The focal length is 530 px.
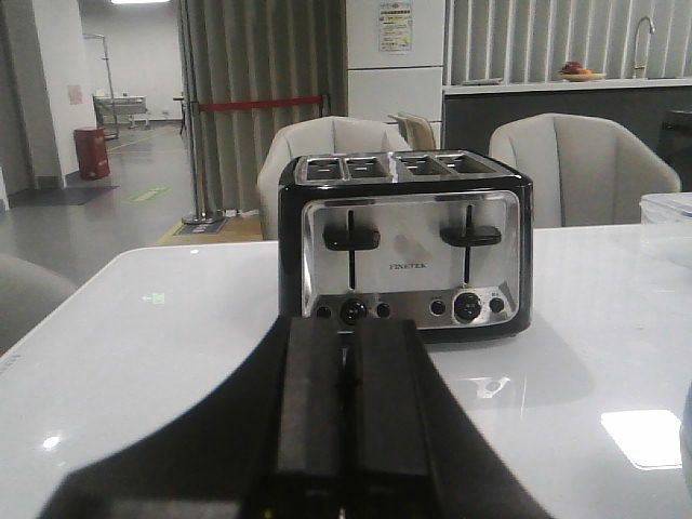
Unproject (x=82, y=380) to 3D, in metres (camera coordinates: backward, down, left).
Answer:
(-0.521, 0.141, 0.257)

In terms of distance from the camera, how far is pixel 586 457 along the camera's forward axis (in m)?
0.392

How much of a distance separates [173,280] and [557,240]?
62.2cm

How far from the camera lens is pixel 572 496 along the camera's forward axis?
1.167 feet

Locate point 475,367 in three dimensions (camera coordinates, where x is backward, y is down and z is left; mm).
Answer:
(-519, 128, -125)

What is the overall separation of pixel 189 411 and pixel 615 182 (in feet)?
5.091

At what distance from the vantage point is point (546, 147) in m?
1.462

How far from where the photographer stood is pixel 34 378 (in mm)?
526

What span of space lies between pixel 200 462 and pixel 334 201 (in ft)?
1.451

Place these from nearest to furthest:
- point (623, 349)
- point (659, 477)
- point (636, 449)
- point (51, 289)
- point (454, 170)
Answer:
point (659, 477), point (636, 449), point (623, 349), point (454, 170), point (51, 289)

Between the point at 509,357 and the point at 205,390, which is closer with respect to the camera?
the point at 205,390

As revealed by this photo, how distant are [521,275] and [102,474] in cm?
51.7

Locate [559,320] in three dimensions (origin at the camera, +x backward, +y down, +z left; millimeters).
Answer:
(-613, 98, -244)

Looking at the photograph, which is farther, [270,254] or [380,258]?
[270,254]

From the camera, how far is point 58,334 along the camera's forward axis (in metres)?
0.616

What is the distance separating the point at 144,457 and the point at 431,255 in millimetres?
474

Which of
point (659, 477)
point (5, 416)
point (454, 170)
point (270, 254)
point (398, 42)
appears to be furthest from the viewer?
point (398, 42)

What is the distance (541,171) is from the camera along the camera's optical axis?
1.450 metres

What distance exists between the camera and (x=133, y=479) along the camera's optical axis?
0.201ft

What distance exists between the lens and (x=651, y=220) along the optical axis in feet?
2.729

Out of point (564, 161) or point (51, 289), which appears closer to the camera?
point (51, 289)

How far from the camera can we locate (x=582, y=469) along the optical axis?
38.0 cm

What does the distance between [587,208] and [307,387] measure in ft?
4.971
